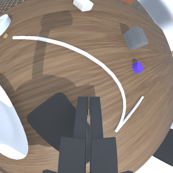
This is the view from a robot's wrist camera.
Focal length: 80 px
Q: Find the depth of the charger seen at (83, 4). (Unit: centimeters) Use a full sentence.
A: Relative to the camera, the charger seen at (83, 4) sits at a depth of 9.7 cm.
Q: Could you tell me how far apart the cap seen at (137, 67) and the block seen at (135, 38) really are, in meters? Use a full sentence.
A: Taking depth into account, the cap seen at (137, 67) and the block seen at (135, 38) are 0.064 m apart.
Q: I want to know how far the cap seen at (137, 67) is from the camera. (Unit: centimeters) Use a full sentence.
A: The depth of the cap seen at (137, 67) is 13.8 cm.
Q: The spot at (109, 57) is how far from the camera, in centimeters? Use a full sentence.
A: In this image, the depth of the spot at (109, 57) is roughly 13.4 cm.
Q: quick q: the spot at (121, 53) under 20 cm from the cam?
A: Yes.
